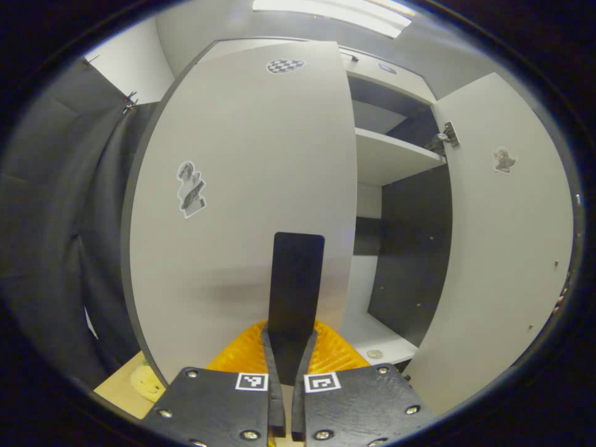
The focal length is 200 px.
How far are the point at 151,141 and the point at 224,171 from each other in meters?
0.122

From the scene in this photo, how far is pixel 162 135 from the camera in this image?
0.614ft

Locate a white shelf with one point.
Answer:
(392, 158)

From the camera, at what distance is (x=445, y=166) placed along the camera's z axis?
299 millimetres

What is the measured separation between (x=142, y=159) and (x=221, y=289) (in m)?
0.212

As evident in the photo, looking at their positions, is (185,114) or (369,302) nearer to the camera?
(185,114)

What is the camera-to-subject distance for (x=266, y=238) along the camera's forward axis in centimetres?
20.6

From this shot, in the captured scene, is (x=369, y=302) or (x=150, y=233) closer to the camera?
(x=150, y=233)

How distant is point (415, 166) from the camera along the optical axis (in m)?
0.344

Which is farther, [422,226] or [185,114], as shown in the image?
[422,226]

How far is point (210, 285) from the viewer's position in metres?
0.198

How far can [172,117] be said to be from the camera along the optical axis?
189mm

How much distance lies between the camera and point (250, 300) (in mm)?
199

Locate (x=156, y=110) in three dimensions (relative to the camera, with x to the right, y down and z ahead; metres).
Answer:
(-0.195, -0.186, 0.182)

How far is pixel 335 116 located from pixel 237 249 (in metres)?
0.221

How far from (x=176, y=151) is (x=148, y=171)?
4.7 centimetres

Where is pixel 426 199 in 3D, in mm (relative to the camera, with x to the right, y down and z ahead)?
(278, -59, 361)

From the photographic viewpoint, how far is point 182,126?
19.2 centimetres
